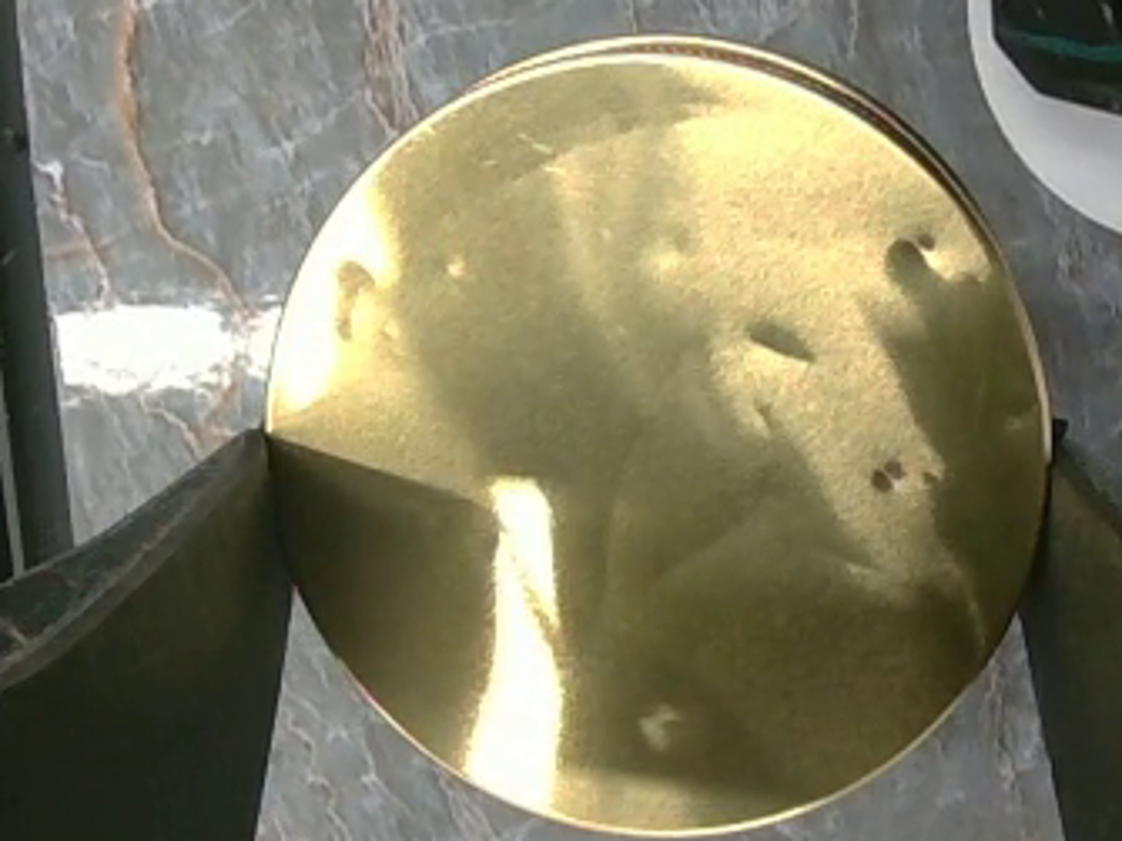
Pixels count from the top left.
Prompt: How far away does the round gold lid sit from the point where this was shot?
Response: 0.132 m

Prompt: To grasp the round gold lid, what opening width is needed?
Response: 0.081 m

